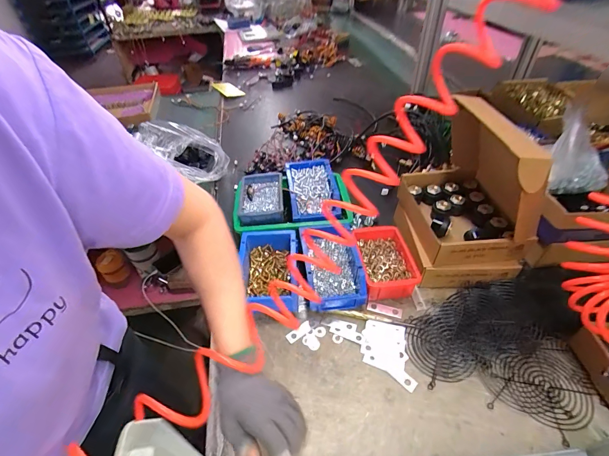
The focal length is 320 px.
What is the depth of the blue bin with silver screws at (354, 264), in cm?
59.8
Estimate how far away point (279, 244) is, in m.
0.565
